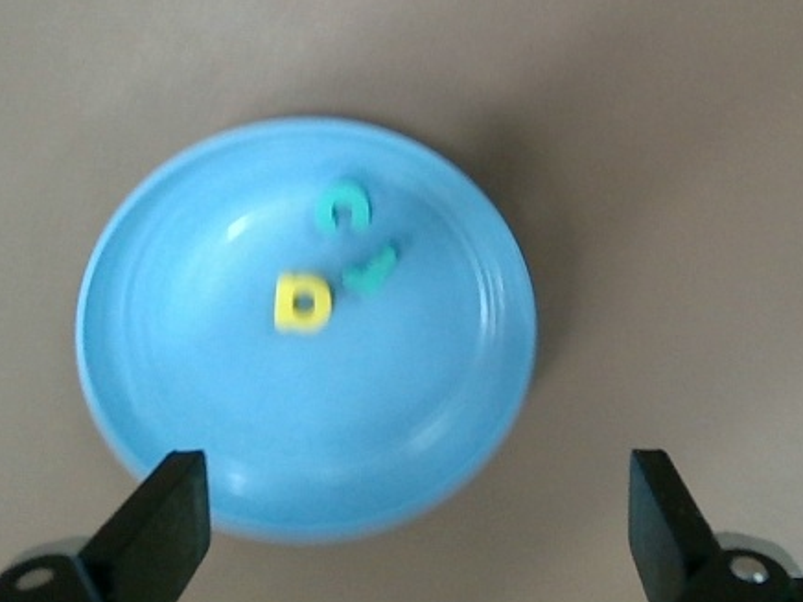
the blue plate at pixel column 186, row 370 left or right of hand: Left.
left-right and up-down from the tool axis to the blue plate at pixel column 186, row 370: Left 117 millimeters, then down 31 millimeters.
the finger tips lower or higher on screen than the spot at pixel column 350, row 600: Higher.
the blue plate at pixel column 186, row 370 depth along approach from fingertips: 157 millimeters.
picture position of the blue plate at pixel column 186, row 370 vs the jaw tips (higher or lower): Higher.
